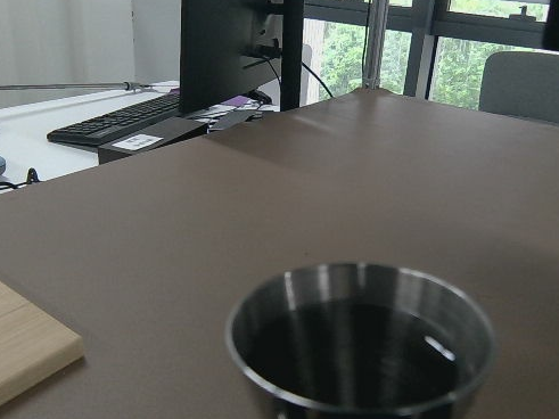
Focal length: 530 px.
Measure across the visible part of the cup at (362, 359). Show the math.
Real size ≈ 4.4 cm
Endpoints: (233, 359), (491, 359)
Size in pixels = 491 − 233 = 258 px
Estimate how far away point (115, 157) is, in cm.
87.7
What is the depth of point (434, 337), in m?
0.107
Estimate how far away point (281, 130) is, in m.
0.930
